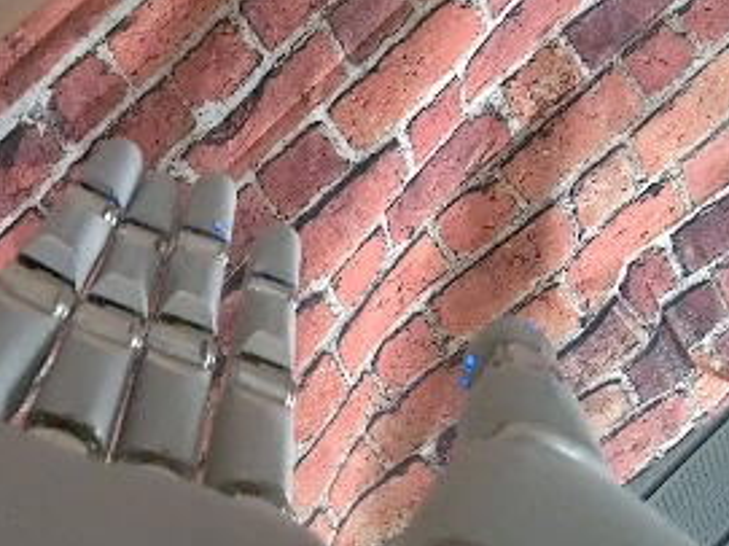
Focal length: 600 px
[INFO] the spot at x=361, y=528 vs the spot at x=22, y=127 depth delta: 8.8 inches
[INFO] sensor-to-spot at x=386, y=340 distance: 30.4 inches
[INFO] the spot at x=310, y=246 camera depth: 26.0 inches
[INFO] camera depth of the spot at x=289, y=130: 25.5 inches
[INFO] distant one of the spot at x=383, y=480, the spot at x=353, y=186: The spot at x=383, y=480
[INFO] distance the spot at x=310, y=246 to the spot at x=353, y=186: 2.9 inches
